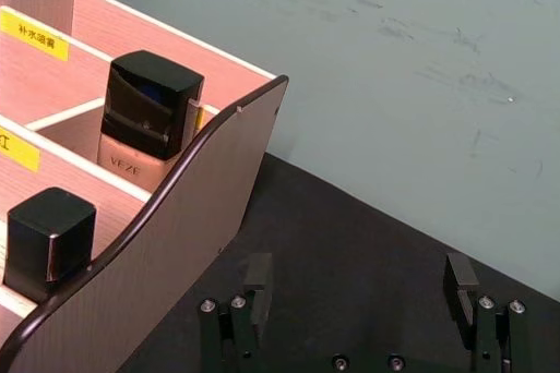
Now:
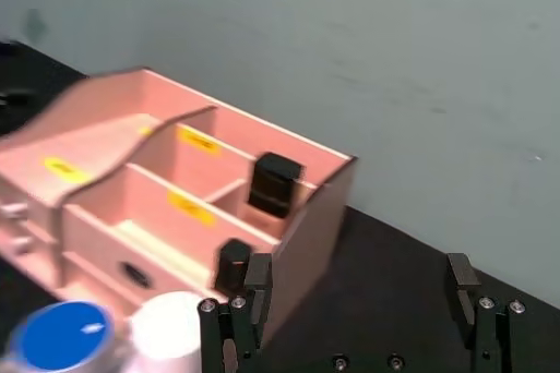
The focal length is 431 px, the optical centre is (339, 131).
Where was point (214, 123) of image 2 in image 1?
[68, 14]
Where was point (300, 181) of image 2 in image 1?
[194, 101]
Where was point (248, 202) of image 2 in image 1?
[103, 131]
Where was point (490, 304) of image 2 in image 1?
on the gripper
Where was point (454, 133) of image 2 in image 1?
[411, 64]
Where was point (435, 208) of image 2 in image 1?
[377, 160]
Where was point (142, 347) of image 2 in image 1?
out of view
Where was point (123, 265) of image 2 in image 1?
out of view
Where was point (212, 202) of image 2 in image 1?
[41, 130]
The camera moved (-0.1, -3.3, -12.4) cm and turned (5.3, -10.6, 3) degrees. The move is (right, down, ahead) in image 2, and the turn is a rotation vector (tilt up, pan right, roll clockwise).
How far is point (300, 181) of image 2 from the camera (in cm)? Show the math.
Match in image 1: (194, 101)
Lens distortion: small
With the camera's turn undone = (194, 101) rotated by (-5.3, 10.6, -3) degrees = (278, 147)
Shift in y = 147 - 181 = -34 px
Pixels from centre = 147 - 131 = 16 px
Depth = (focal length * move down - pixels from centre * move ahead) / shift = (431 * (-3.3) - 16 * (-12.4)) / (-34) = (-1422.3 - (-198.4)) / (-34) = -1223.9 / (-34) = 36.0 cm
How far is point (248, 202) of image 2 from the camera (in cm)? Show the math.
Match in image 1: (103, 131)
Lens distortion: small
With the camera's turn undone = (103, 131) rotated by (-5.3, 10.6, -3) degrees = (198, 179)
Shift in x = 198 - 248 = -50 px
Pixels from centre = 198 - 339 = -141 px
Depth = (focal length * move right - pixels from centre * move ahead) / shift = (431 * (-0.1) - (-141) * (-12.4)) / (-50) = (-43.1 - 1748.4) / (-50) = -1791.5 / (-50) = 35.8 cm
